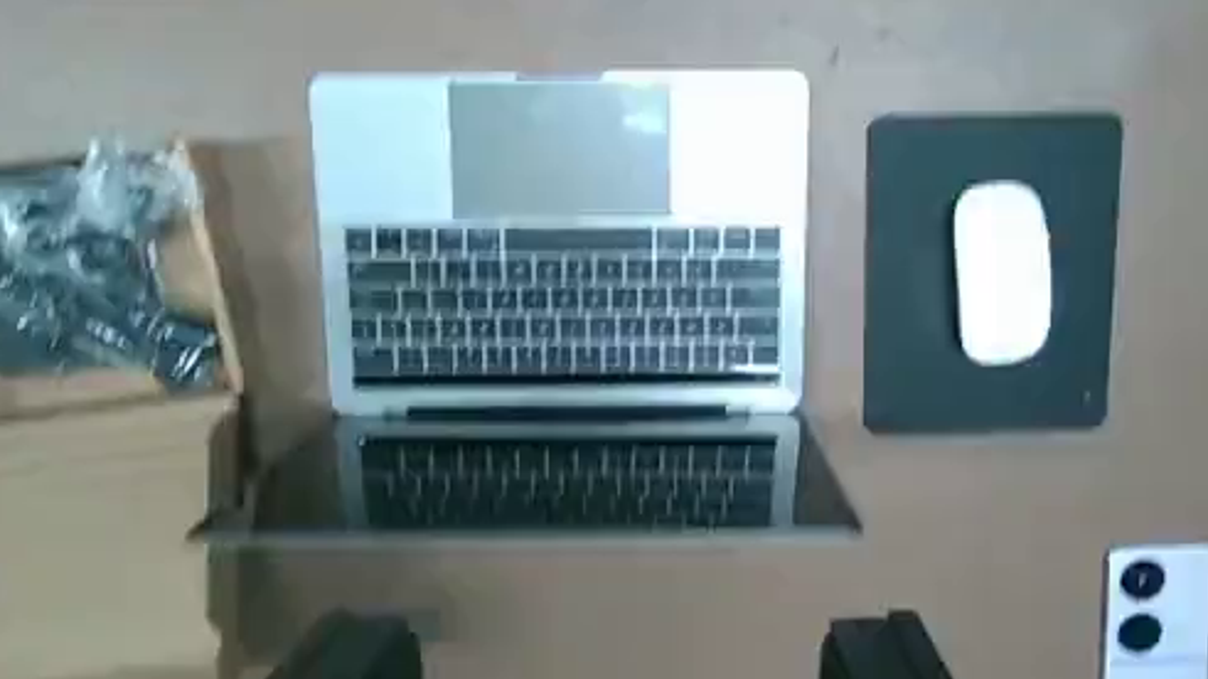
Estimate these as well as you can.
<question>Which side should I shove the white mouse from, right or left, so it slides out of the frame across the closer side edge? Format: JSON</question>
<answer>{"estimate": "left"}</answer>
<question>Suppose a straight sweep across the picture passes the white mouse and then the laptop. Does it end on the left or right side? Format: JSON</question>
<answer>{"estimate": "left"}</answer>
